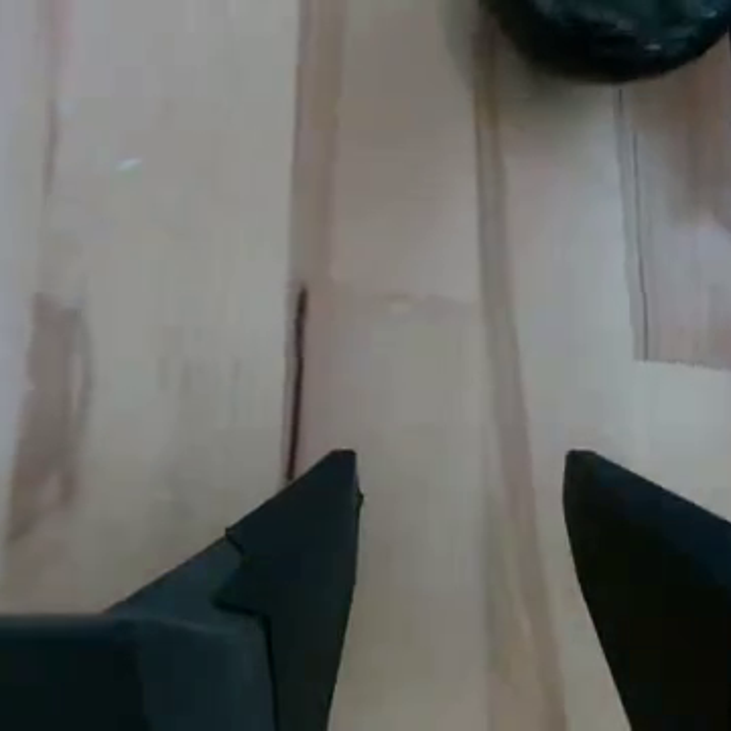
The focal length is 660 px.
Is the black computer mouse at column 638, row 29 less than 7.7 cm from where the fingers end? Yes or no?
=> No.
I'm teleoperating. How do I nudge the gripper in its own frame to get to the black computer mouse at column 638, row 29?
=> 4.4 cm right, 7.9 cm up, 7.7 cm forward.
